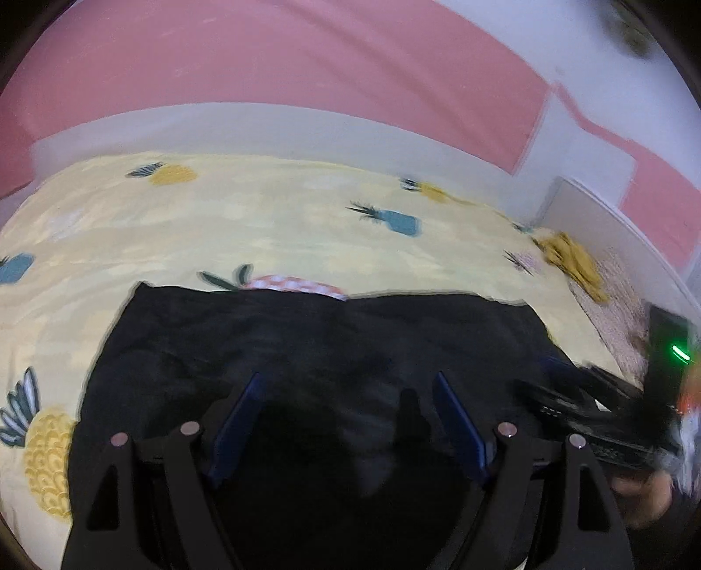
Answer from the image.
the mustard-yellow crumpled cloth at <570, 263> vs the yellow bedsheet at <263, 219> depth delta (millimetres) = 294
the surface at <134, 263> z-depth (millimetres) = 284
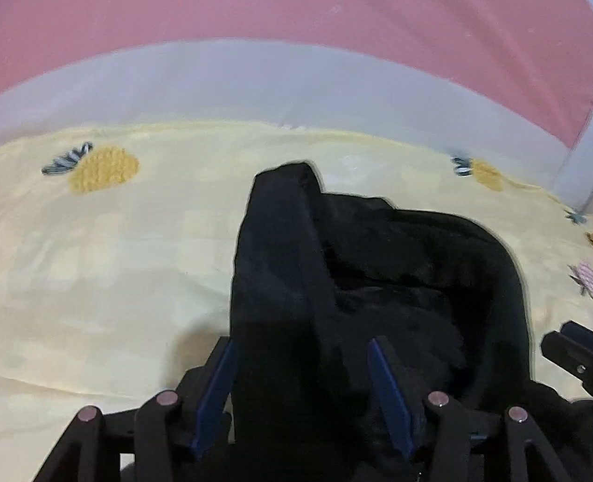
the white panel at <258, 82> z-depth (millimetres) = 419
